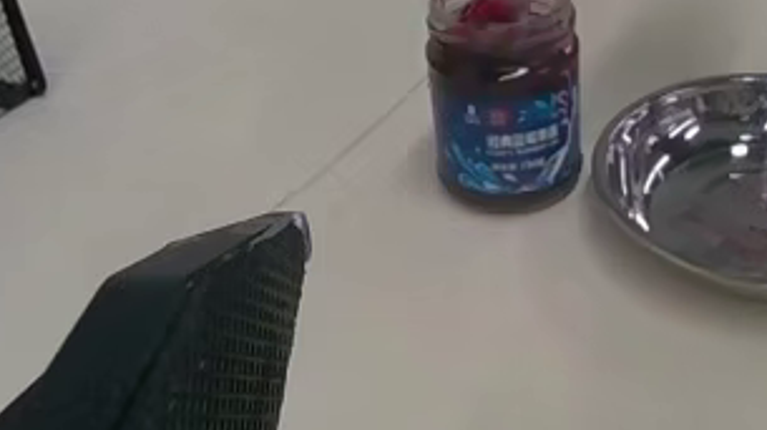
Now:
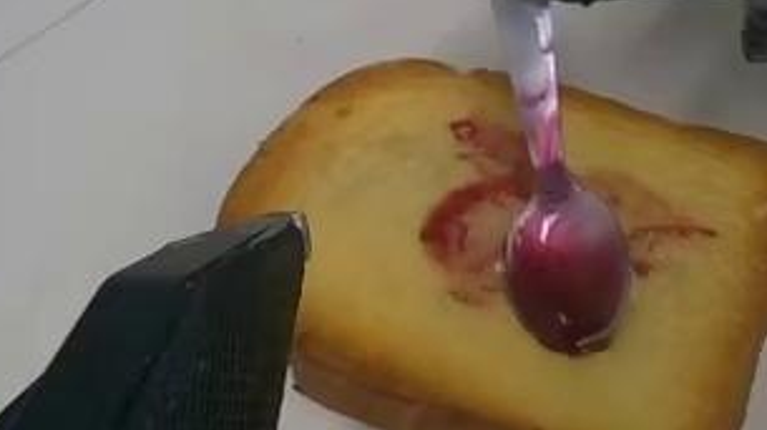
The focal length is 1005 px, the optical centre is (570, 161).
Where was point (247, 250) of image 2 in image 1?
on the gripper
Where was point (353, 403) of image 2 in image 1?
out of view
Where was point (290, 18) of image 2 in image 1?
out of view
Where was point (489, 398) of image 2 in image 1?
out of view
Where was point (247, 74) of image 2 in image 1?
out of view
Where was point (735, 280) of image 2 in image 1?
out of view
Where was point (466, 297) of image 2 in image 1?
out of view
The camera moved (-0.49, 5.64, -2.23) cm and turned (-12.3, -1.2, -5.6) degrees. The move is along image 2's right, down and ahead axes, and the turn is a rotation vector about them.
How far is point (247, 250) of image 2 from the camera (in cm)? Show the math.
Same point in image 1: it moves with the camera, so can't triangulate
Depth by eye ≈ 8.7 cm
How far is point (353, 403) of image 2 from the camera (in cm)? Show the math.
Same point in image 1: out of view, so can't triangulate
Depth by eye ≈ 21.4 cm
